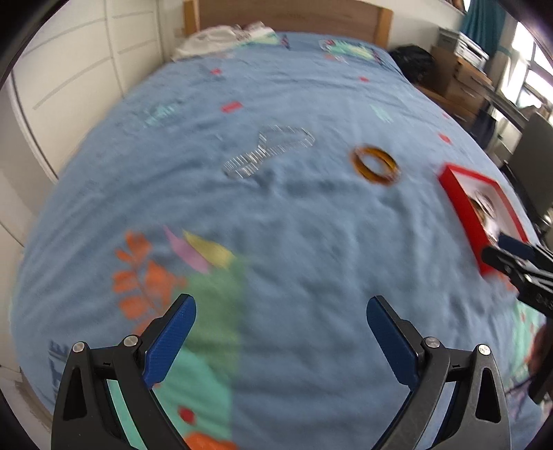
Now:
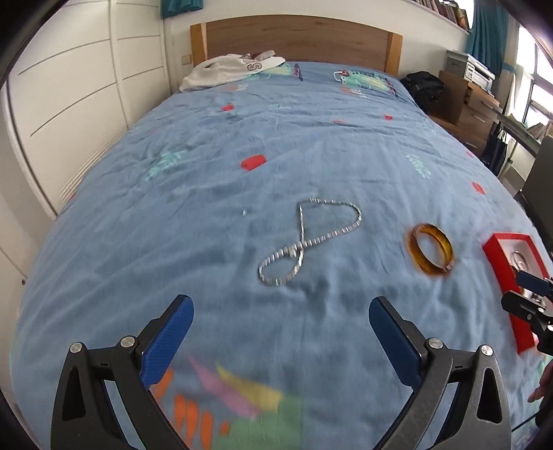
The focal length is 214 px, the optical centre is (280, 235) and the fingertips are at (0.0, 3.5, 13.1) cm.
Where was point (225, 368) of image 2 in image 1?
[189, 231]
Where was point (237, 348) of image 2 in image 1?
[201, 217]
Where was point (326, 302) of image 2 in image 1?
[272, 187]
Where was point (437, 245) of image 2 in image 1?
[382, 163]
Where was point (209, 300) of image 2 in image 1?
[184, 190]
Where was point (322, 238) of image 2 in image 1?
[278, 152]
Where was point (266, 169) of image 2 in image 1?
[241, 111]
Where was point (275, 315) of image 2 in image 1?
[232, 195]
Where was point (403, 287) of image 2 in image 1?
[342, 184]
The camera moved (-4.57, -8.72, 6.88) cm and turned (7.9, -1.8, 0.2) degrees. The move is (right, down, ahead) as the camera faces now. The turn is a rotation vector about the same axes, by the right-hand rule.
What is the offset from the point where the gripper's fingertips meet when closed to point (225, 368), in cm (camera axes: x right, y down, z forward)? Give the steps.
Match in image 1: (189, 231)
Lens distortion: too large to triangulate
Depth by eye ≈ 15.6 cm
Right of the camera ≈ -4.8 cm
Down from the camera ≈ 11.5 cm
Offset = (right, down, depth) − fingertips = (-4.8, 11.5, 15.6) − (0.0, 3.5, 13.1) = (-4.8, 8.0, 2.5) cm
If I closed now, would that point be between the fingertips? no
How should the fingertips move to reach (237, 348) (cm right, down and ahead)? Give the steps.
Match in image 1: (201, 217)
Lens distortion: too large to triangulate
Depth by eye ≈ 16.8 cm
Right of the camera ≈ -3.9 cm
Down from the camera ≈ 10.0 cm
Offset = (right, down, depth) − fingertips = (-3.9, 10.0, 16.8) − (0.0, 3.5, 13.1) = (-3.9, 6.5, 3.7) cm
If I closed now, would that point be between the fingertips? no
